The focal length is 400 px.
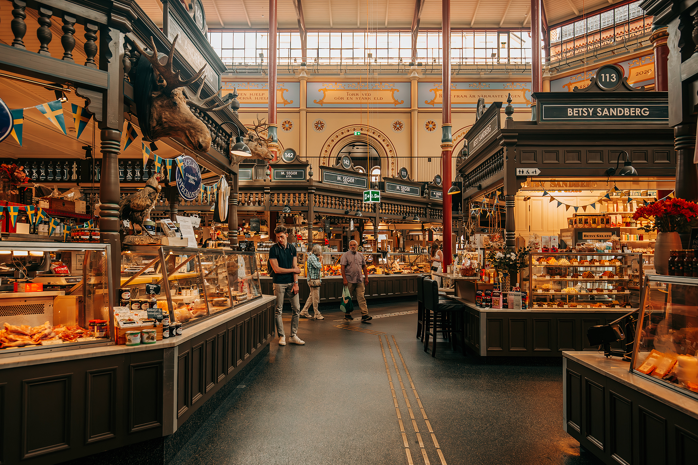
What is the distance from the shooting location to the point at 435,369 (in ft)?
16.5

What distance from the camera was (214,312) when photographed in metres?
3.96

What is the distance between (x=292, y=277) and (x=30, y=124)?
371 centimetres

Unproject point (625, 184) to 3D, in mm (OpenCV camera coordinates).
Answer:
(5602, -972, 8078)

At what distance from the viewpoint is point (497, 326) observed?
530 cm

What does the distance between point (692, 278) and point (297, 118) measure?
1660cm

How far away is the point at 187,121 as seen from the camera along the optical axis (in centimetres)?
389

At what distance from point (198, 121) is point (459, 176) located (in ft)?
24.4

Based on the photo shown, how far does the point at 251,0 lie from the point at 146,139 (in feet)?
51.0

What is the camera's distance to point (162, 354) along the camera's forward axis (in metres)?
2.74

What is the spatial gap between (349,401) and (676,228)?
3.06 meters

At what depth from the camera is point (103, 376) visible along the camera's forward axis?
2.52 metres

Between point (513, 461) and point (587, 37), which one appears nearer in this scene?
point (513, 461)

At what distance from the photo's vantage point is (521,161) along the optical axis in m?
5.81

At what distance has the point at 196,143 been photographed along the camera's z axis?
4.03 metres

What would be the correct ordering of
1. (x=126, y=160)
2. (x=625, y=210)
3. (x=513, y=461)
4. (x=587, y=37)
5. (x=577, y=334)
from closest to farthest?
(x=513, y=461) < (x=577, y=334) < (x=126, y=160) < (x=625, y=210) < (x=587, y=37)

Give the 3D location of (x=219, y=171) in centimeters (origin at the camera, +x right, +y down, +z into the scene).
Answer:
(-200, -94, 618)

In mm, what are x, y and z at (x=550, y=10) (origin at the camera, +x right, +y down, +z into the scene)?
(8370, -9240, 16578)

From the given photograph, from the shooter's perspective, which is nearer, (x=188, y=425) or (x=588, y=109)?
(x=188, y=425)

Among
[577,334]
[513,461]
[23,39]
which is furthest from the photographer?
[577,334]

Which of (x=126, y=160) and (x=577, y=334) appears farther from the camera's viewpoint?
(x=126, y=160)

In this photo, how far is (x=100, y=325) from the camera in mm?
2713

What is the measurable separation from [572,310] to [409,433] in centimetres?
327
